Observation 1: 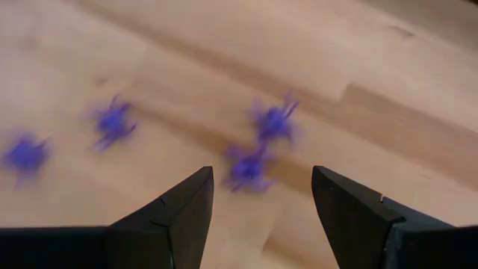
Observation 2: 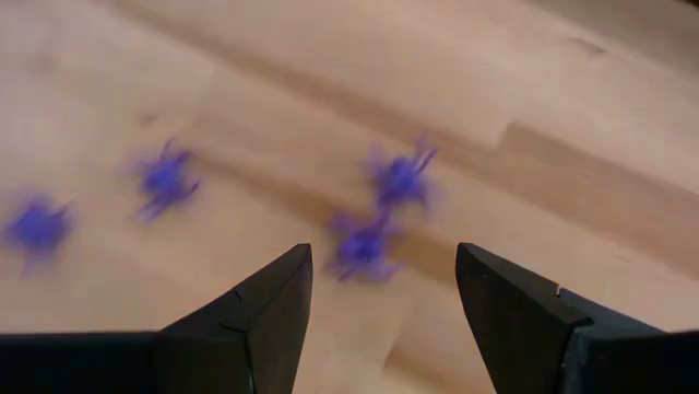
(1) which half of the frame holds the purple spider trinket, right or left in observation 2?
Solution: left
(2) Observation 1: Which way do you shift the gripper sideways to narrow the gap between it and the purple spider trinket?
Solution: left
